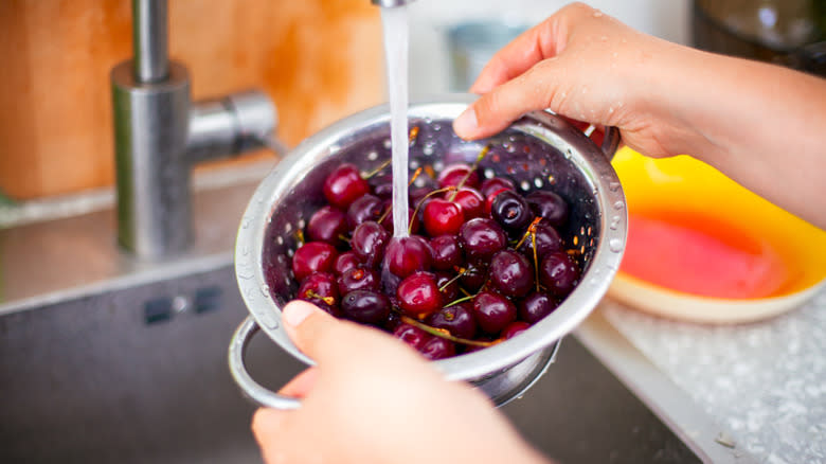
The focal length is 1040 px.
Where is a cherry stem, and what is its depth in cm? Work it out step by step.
Position in the image: (445, 333)
Endpoints: (401, 320), (494, 344)
Apparent span = √((494 - 401)² + (344 - 320)²) = 96 px
Physical span ≈ 4.3 cm
Distance = focal length × physical span / apparent span = 1040 × 4.3 / 96 = 46.6 cm
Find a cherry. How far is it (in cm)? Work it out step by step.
Position in the image: (365, 306)
Endpoints: (341, 303), (389, 310)
Apparent span = √((389 - 341)² + (310 - 303)²) = 49 px
Physical span ≈ 2.2 cm
Distance = focal length × physical span / apparent span = 1040 × 2.2 / 49 = 46.7 cm
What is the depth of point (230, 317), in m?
0.669
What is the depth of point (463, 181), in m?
0.555
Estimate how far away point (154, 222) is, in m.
0.647
